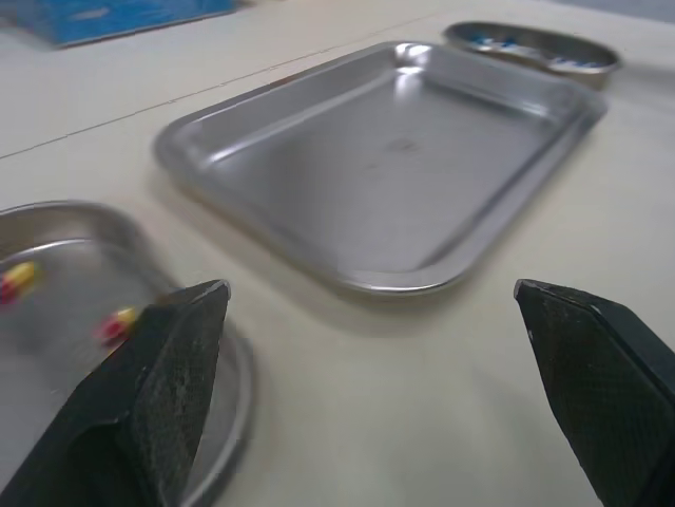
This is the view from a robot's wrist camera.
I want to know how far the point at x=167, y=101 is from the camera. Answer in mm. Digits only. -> 337
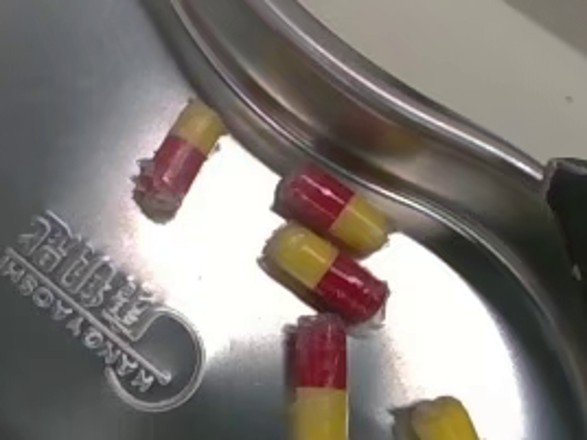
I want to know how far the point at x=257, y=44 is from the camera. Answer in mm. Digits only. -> 129
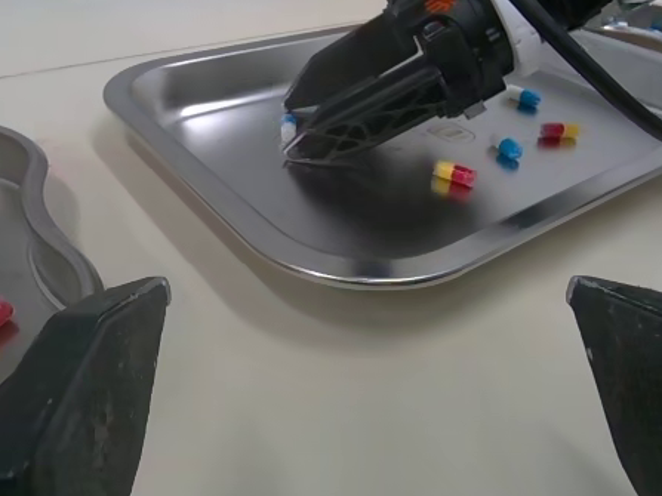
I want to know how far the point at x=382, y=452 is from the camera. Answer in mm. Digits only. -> 141
